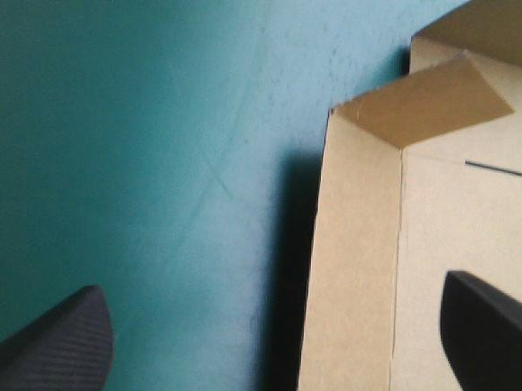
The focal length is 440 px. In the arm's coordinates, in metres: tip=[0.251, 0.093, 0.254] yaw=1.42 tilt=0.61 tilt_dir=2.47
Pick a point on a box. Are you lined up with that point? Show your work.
Box: at (441, 176)
Where the gripper would land if it went straight down: (179, 284)
Error right in the image ≈ 0.215 m
Error up in the image ≈ 0.080 m
Image right, in the arm's axes = (cos(yaw), sin(yaw)) = (cos(1.42), sin(1.42)) = (0.150, 0.989)
Image up, in the arm's axes = (-sin(yaw), cos(yaw)) = (-0.989, 0.150)
Move = error right · image right + error up · image up = 0.215 · (0.150, 0.989) + 0.080 · (-0.989, 0.150) = (-0.047, 0.225) m
New position = tip + move = (0.251, 0.093) + (-0.047, 0.225) = (0.204, 0.318) m
Length of the move = √((-0.047)² + 0.225²) = 0.230 m
Lined up (within 0.02 m)? 0.230 ≥ 0.02, so no
